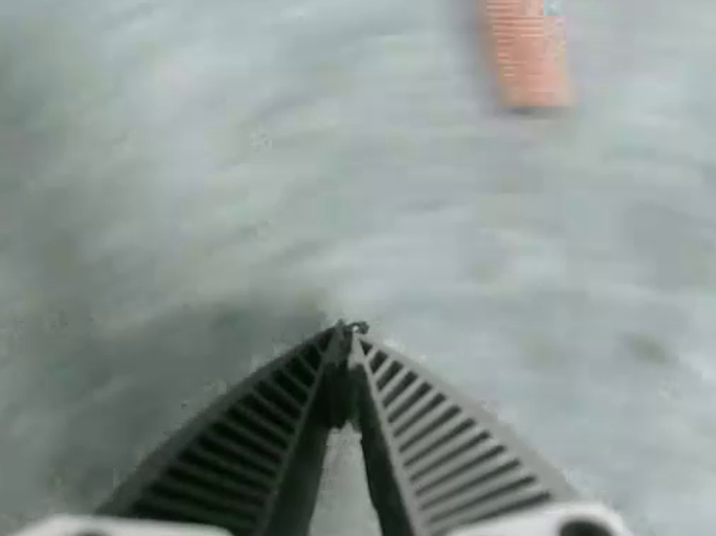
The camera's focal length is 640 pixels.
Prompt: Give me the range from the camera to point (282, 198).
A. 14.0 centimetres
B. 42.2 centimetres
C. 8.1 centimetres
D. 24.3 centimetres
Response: A

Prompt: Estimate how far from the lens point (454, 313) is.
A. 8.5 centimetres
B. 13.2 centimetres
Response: B

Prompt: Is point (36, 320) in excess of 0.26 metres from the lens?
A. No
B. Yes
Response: A

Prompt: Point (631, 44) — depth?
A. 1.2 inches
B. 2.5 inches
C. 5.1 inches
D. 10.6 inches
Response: C

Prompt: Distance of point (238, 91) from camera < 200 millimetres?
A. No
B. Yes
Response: B

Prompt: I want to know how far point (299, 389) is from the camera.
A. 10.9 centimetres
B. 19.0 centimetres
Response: A

